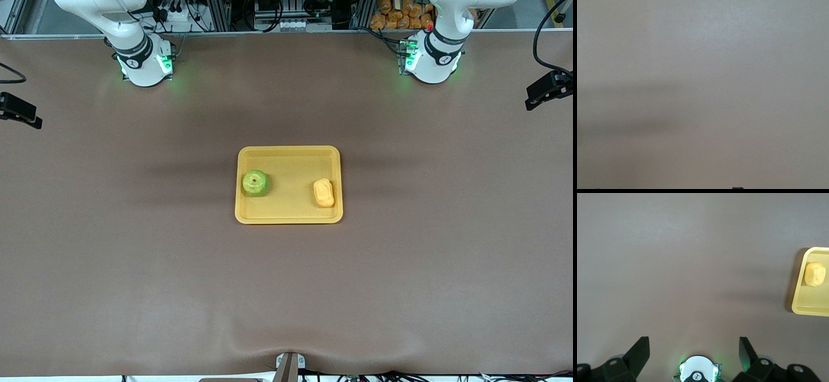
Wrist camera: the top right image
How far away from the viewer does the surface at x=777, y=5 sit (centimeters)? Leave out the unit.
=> 57.7
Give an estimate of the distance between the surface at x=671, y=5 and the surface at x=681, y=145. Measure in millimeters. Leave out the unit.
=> 371
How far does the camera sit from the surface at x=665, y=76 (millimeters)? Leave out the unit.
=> 591
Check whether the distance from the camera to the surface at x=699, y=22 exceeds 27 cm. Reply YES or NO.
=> YES
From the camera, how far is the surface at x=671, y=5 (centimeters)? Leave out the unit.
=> 56.0
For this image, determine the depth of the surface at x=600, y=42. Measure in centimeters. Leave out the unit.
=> 56.3
